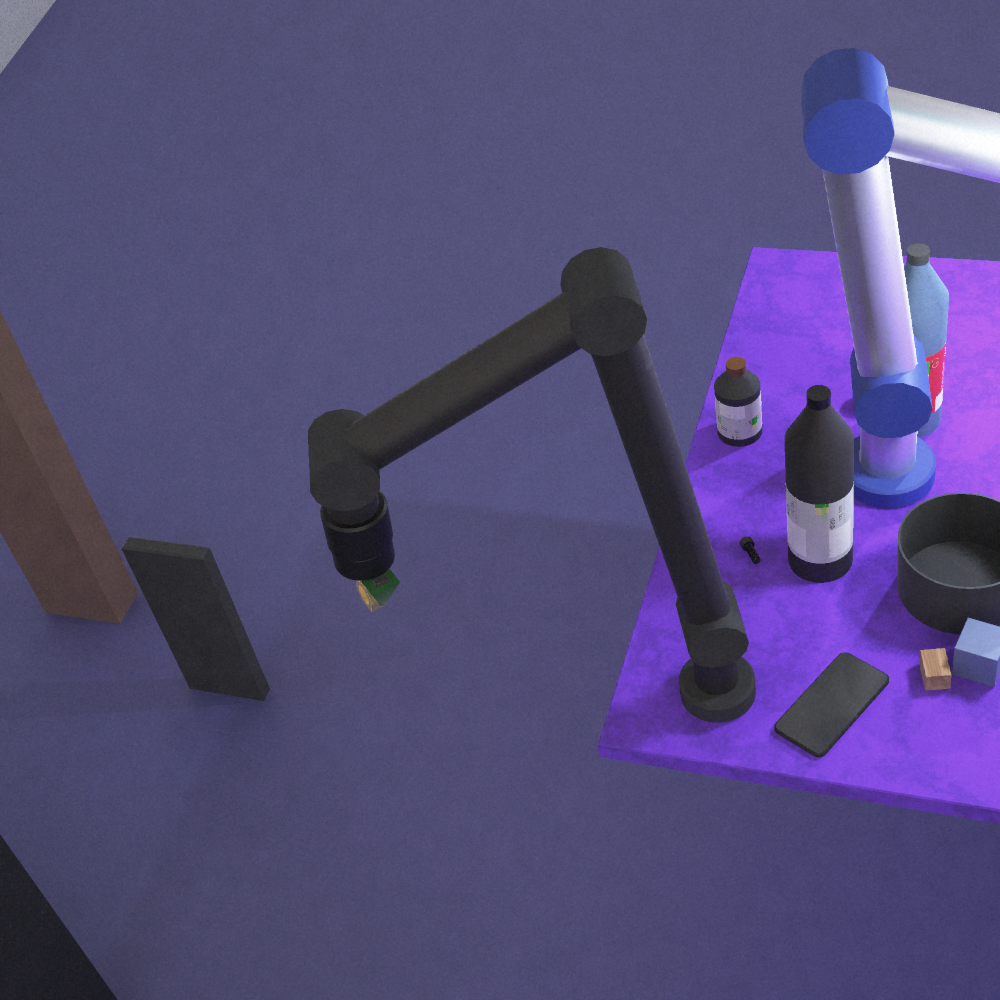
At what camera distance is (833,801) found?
2.909 metres

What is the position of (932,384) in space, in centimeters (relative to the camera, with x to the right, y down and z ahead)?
(62.0, -16.6, 220.1)

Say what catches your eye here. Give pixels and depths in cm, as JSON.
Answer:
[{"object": "phone", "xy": [831, 704], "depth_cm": 195.2}]

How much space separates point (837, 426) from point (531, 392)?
6.443 feet

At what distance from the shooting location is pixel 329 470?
1.592 meters

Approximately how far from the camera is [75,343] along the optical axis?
4302 mm

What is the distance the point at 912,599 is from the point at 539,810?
1.182 meters

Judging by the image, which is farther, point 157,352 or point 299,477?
point 157,352

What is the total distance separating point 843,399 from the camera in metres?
2.349

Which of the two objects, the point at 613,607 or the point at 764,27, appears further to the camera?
the point at 764,27

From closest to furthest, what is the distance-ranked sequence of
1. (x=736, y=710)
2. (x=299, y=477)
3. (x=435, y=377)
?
1. (x=435, y=377)
2. (x=736, y=710)
3. (x=299, y=477)

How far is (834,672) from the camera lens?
1.986m

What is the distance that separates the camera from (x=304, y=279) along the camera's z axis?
14.258 feet

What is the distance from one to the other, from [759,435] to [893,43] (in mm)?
2868

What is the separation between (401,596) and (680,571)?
5.632 feet

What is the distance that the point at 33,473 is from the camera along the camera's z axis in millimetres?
3180

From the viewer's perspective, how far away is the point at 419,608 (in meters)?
3.411

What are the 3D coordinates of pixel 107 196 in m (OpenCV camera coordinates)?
(-1.232, -0.953, 4.818)
